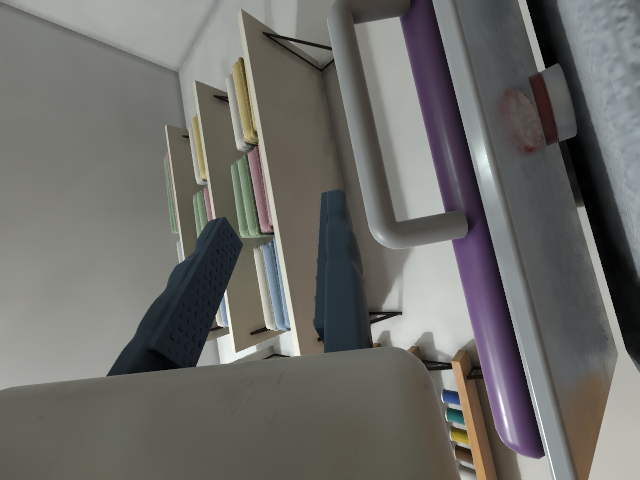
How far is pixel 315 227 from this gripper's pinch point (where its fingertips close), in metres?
0.56

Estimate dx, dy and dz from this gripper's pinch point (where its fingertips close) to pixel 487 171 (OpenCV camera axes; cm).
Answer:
(11.5, -3.2, 4.3)

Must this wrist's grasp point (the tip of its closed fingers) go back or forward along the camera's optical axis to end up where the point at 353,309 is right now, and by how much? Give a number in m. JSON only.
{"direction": "back", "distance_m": 0.064}

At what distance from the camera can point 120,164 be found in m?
1.34

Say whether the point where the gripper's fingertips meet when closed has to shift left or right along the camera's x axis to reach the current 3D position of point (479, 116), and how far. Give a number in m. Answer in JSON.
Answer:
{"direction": "right", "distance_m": 0.110}

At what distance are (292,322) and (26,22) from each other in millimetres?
1865

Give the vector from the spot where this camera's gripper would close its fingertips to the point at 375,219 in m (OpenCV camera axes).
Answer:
(0.039, 0.000, 0.059)

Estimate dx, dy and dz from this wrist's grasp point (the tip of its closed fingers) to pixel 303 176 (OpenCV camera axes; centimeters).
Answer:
(-4.8, -15.9, 56.6)

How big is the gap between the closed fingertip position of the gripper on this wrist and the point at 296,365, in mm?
92

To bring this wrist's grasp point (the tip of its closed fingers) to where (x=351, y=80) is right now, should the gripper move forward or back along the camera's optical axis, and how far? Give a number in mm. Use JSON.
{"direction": "forward", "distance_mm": 67}

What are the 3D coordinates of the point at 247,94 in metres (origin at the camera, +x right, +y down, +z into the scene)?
(-0.201, -0.404, 0.708)

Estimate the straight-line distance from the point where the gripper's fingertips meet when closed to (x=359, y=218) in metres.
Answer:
0.68

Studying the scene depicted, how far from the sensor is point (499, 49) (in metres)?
0.24

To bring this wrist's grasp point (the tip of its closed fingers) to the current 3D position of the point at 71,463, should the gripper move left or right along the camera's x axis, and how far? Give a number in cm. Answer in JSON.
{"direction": "left", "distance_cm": 5.4}

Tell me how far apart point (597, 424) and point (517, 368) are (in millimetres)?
96

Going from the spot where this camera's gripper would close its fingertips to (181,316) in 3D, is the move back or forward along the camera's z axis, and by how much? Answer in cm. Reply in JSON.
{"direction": "back", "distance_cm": 3.9}

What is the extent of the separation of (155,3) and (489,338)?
1.88 m

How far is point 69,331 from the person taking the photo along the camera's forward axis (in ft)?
3.57

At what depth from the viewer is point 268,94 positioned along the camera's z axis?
0.67 meters

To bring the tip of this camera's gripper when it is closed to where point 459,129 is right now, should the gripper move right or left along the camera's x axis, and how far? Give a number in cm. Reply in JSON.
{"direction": "right", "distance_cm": 10.7}
